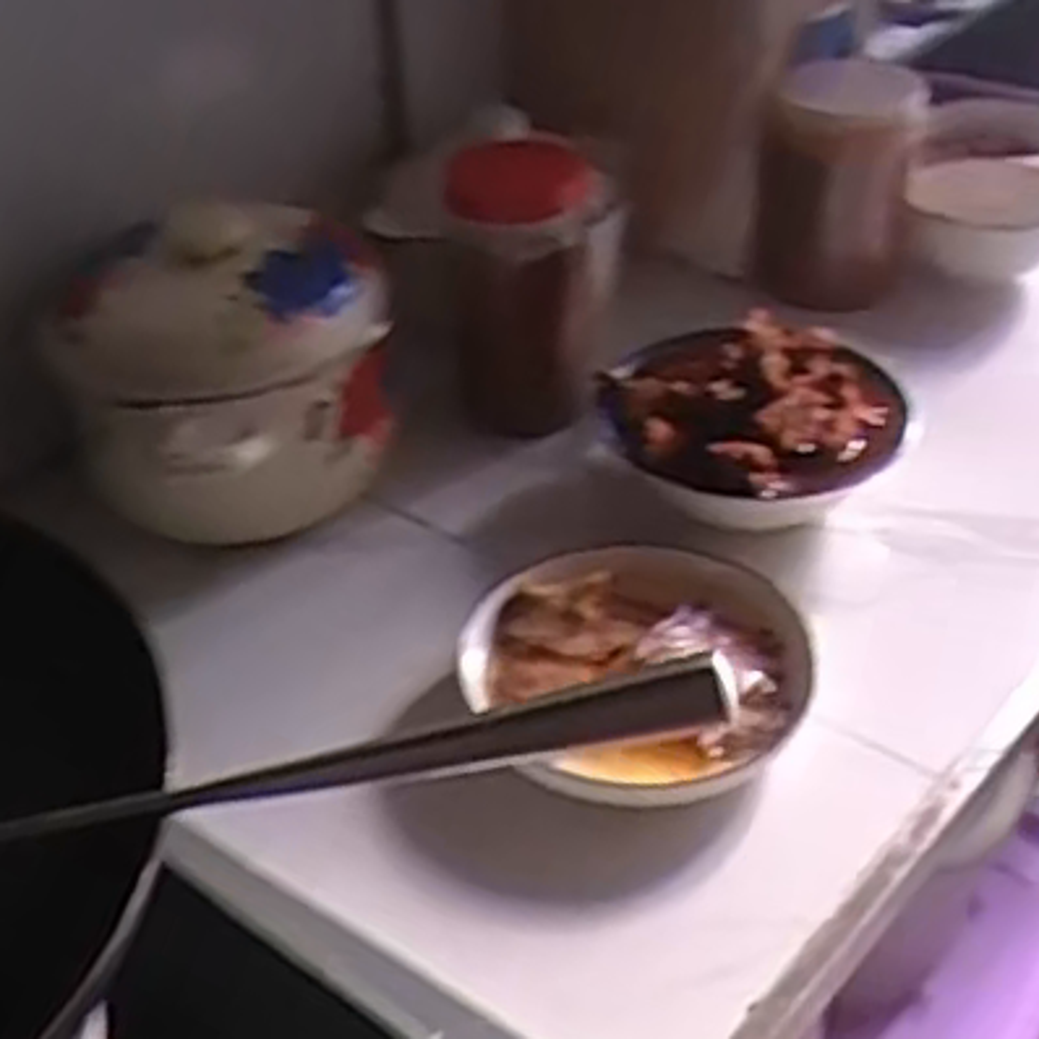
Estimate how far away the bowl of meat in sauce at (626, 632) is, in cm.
74.4
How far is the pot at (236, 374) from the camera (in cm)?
84.8
